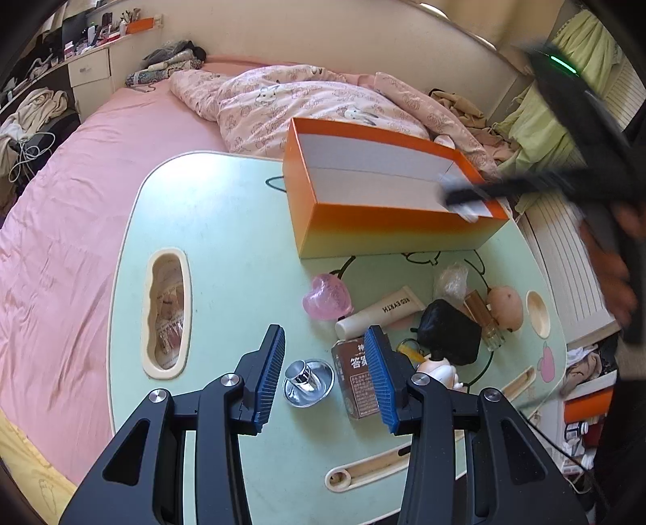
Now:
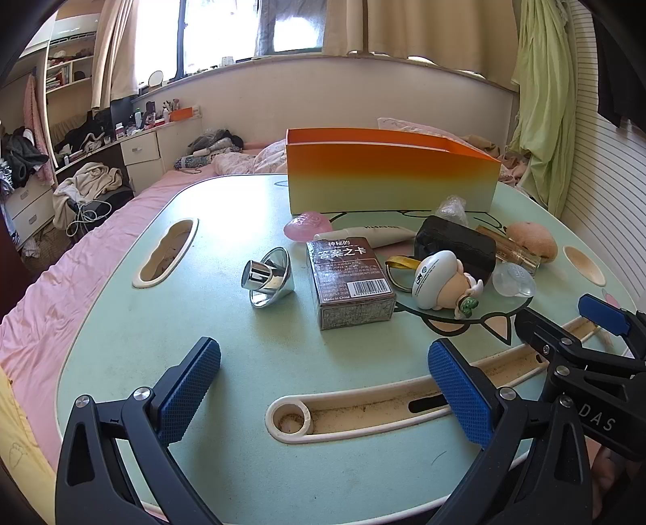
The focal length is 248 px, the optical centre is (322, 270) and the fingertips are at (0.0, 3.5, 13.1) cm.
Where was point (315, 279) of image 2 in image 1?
[351, 391]
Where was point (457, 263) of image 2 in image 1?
[452, 375]
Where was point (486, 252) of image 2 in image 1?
[472, 351]
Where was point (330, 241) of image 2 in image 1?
[358, 341]
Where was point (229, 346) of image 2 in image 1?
[285, 442]
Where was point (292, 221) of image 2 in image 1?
[311, 295]
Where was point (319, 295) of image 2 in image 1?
[357, 409]
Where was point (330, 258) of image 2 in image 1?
[361, 367]
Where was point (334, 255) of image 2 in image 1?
[364, 364]
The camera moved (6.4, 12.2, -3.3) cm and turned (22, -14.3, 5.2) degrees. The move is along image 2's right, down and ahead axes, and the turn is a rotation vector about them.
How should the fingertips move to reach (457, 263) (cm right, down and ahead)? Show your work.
Same point in image 1: (452, 375)
Lens distortion: too large to triangulate
Estimated depth ≈ 12.1 cm
Right of the camera ≈ 7.3 cm
Down from the camera ≈ -0.4 cm
Offset = (right, down, depth) − fingertips = (7.3, -0.4, 12.1) − (0.0, 3.5, 13.1) = (7.3, -3.9, -1.0) cm
Between the fingers? no
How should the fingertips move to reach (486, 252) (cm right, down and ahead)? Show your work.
Same point in image 1: (472, 351)
Lens distortion: too large to triangulate
Estimated depth ≈ 13.7 cm
Right of the camera ≈ 10.8 cm
Down from the camera ≈ -1.2 cm
Offset = (right, down, depth) − fingertips = (10.8, -1.2, 13.7) − (0.0, 3.5, 13.1) = (10.8, -4.7, 0.6) cm
Between the fingers? no
